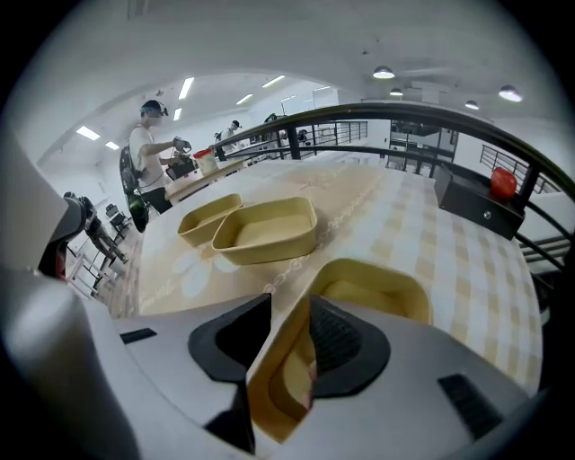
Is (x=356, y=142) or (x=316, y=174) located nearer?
(x=316, y=174)

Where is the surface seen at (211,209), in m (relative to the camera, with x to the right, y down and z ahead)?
(-0.222, -0.051, 0.342)

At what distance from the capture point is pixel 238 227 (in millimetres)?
272

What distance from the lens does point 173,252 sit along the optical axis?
0.266 meters

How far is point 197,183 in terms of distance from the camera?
3.268 feet

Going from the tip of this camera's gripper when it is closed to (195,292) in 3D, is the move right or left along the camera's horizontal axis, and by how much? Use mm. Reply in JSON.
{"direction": "left", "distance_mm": 146}

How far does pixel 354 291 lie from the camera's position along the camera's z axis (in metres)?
0.148

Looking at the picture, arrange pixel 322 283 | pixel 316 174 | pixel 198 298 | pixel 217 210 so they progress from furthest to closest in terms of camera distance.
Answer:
pixel 316 174
pixel 217 210
pixel 198 298
pixel 322 283

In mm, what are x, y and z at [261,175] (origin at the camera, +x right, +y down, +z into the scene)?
(-133, -235, 575)

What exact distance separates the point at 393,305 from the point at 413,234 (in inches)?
5.58

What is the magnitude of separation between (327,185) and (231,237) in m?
0.299

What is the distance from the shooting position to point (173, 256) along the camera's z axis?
0.254 metres

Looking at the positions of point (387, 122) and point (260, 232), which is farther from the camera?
point (387, 122)

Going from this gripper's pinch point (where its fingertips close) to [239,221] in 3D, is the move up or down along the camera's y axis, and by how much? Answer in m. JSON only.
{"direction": "up", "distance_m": 0.067}

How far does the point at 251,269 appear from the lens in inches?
7.81

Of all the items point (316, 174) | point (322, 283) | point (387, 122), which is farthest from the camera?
point (387, 122)

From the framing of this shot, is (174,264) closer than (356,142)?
Yes

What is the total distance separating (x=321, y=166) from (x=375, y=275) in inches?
19.85

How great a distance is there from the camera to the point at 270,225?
0.874 feet

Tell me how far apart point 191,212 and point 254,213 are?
0.201 meters

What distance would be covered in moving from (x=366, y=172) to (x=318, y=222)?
327mm

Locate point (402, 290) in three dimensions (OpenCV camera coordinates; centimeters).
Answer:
(12.5, 7.1, 12.0)

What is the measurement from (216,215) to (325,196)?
30.3cm

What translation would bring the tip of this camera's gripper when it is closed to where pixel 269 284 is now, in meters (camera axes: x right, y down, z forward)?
(-0.024, 0.023, 0.069)

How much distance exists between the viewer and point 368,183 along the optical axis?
35.9 cm

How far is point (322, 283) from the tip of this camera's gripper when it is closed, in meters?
0.060

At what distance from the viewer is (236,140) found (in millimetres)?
1305
